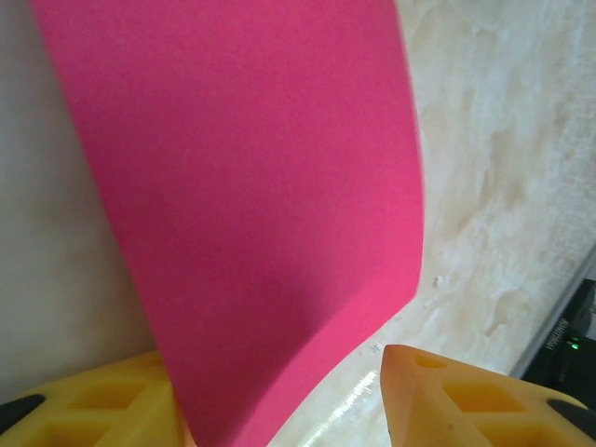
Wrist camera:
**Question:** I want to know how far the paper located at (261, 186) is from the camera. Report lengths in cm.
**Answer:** The paper located at (261, 186) sits 9.2 cm from the camera.

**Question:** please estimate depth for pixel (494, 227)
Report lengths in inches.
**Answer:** In this image, the depth of pixel (494, 227) is roughly 8.0 in.

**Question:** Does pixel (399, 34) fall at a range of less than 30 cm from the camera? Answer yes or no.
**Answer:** Yes.

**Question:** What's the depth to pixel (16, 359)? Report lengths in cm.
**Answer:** In camera coordinates, pixel (16, 359) has a depth of 6.9 cm.

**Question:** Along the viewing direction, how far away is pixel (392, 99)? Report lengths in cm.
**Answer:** Measured from the camera, pixel (392, 99) is 12.2 cm away.

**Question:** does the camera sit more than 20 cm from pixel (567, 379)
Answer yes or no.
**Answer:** Yes.

